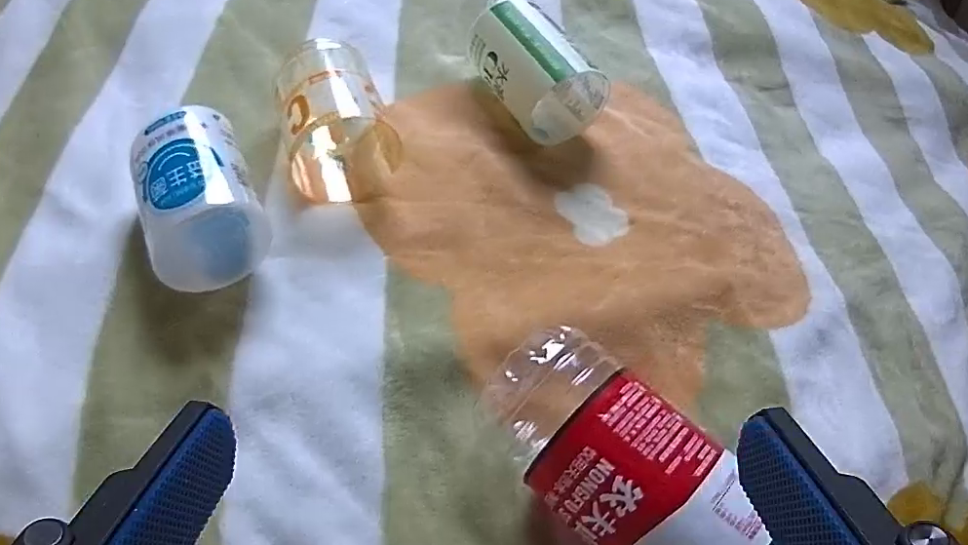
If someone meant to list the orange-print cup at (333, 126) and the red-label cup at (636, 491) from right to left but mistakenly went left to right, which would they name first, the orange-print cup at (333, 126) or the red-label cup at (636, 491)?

The orange-print cup.

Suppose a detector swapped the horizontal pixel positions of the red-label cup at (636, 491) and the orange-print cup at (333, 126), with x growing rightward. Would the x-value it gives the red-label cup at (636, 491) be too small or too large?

Too small.

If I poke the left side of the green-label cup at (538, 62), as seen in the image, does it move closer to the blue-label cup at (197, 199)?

No.

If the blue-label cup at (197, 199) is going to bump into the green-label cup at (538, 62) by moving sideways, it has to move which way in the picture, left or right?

Right.

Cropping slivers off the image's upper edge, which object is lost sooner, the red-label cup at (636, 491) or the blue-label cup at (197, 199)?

The blue-label cup.

